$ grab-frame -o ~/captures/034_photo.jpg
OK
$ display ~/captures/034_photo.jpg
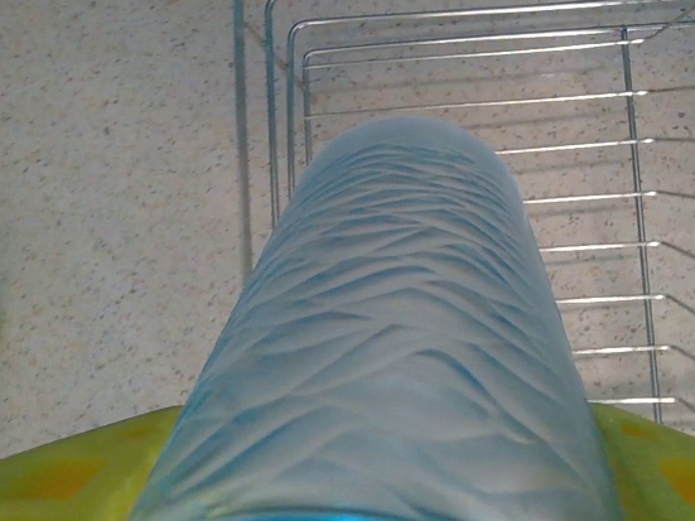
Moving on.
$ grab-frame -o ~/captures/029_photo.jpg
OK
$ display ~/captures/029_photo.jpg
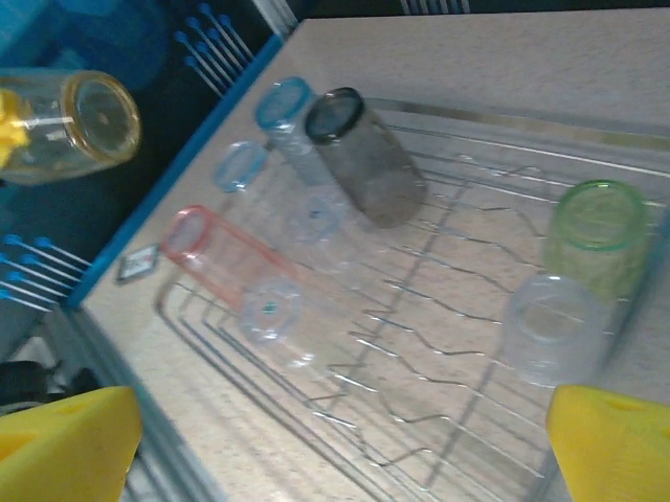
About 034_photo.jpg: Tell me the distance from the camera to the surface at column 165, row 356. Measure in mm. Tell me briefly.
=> The surface at column 165, row 356 sits about 327 mm away.
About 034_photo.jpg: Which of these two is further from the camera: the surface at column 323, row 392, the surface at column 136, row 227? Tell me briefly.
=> The more distant is the surface at column 136, row 227.
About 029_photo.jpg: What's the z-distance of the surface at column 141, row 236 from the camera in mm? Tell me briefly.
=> It's about 734 mm away.
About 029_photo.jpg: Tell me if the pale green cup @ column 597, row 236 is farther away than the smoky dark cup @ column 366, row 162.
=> No
